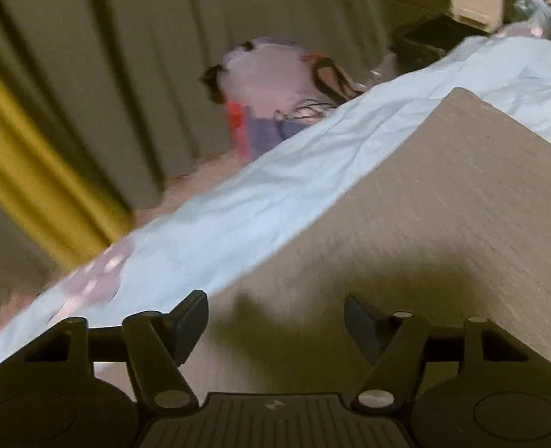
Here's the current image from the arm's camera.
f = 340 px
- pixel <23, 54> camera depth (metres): 0.592
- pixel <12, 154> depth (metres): 0.644
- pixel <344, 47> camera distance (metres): 0.961
